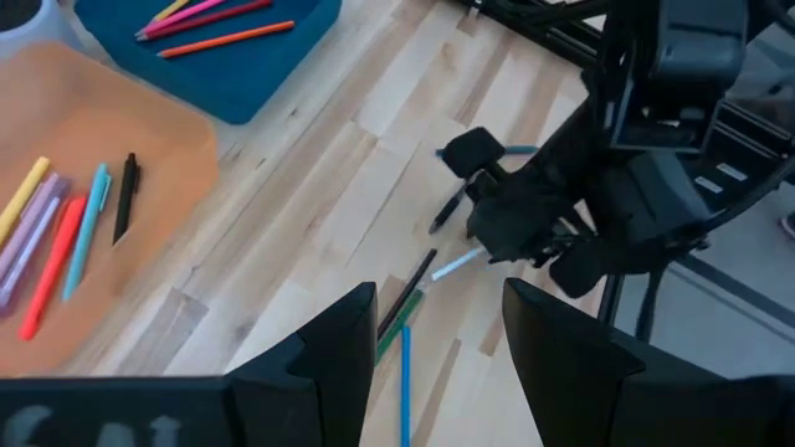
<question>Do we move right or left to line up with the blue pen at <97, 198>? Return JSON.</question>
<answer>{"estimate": "left"}</answer>
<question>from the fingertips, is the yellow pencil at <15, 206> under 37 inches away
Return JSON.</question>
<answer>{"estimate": true}</answer>
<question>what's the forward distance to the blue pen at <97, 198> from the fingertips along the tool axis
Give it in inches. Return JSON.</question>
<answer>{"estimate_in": 10.6}</answer>
